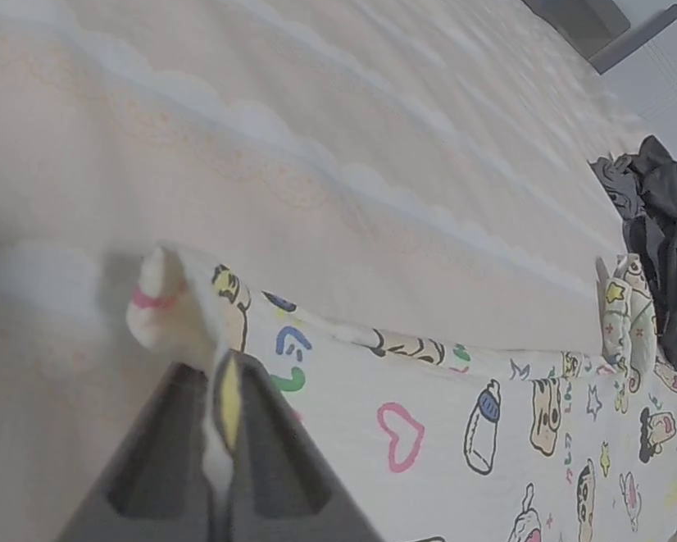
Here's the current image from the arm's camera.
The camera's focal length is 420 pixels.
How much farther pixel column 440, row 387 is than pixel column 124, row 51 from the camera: 2.2 inches.
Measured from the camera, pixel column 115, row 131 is 4.2 inches away.
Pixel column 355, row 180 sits 7.1 inches from the camera.
